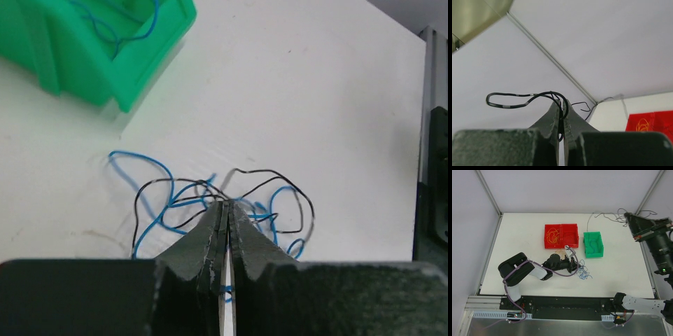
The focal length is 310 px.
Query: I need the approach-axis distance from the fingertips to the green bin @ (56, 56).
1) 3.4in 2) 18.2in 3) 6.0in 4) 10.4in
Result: 1) 3.4in
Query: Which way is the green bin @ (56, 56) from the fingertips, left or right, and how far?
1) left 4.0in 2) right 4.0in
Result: 1) left 4.0in
